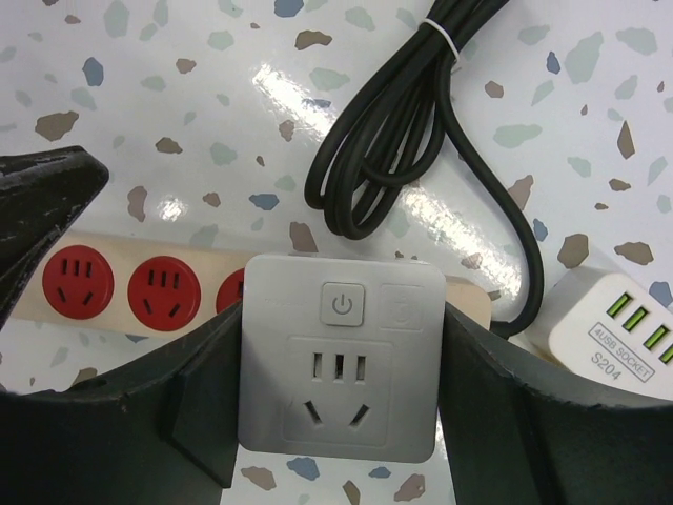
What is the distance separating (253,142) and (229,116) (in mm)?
20

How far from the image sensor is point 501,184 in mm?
199

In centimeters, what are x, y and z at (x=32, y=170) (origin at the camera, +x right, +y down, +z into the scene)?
(-6.8, -1.9, 8.9)

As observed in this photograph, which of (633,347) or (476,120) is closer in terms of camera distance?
(633,347)

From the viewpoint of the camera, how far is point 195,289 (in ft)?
0.647

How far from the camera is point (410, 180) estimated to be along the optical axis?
0.204m

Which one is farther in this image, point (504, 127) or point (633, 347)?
point (504, 127)

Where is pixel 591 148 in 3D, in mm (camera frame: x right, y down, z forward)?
(126, -56, 209)

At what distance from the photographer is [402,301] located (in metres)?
0.118

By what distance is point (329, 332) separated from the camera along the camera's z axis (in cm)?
11.9

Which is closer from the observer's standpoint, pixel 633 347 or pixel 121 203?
pixel 633 347

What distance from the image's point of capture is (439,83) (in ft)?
0.617

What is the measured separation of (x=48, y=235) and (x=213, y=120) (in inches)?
5.50

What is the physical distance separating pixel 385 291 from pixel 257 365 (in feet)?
0.139

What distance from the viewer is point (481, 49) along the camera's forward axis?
211mm

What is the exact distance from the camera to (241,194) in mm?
224

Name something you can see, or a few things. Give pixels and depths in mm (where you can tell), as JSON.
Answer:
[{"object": "white square smart plug", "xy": [339, 352], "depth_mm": 118}, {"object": "white USB charger", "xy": [620, 326], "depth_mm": 184}, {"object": "coiled black cord", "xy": [389, 137]}]

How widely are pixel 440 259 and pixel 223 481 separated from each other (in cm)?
14.9
